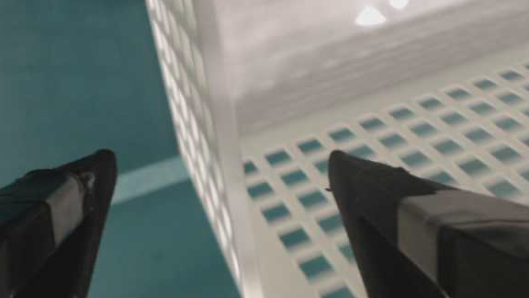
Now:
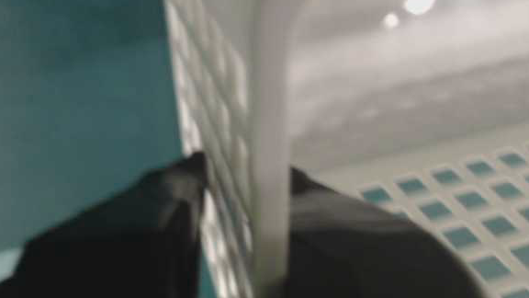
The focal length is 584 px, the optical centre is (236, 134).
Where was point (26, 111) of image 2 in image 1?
[29, 81]
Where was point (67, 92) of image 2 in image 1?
[64, 62]
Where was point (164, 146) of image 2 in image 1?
[152, 105]
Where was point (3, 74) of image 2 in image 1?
[8, 49]
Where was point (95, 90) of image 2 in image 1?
[87, 59]
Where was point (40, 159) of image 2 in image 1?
[45, 123]
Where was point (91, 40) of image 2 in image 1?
[81, 15]
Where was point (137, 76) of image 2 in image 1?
[123, 44]
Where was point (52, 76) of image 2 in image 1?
[50, 48]
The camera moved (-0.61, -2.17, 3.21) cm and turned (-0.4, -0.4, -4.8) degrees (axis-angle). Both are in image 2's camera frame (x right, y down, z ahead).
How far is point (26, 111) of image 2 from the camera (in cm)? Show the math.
Match in image 1: (29, 81)
Lens distortion: small
With the camera's turn undone = (29, 81) rotated by (0.4, 0.4, 4.8) degrees = (39, 60)
Parallax in y = 60 - 111 = -51 px
Pixels from centre = 60 - 134 = -74 px
Depth = (focal length * move down - pixels from centre * move ahead) / parallax = (584 * (-2.17) - (-74) * 3.21) / (-51) = (-1267.28 - (-237.54)) / (-51) = -1029.74 / (-51) = 20.2 cm
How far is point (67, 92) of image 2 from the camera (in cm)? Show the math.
Match in image 1: (64, 62)
Lens distortion: small
With the camera's turn undone = (64, 62) rotated by (0.4, 0.4, 4.8) degrees = (75, 44)
Parallax in y = 44 - 92 = -48 px
Pixels from centre = 44 - 134 = -90 px
Depth = (focal length * move down - pixels from centre * move ahead) / parallax = (584 * (-2.17) - (-90) * 3.21) / (-48) = (-1267.28 - (-288.9)) / (-48) = -978.38 / (-48) = 20.4 cm
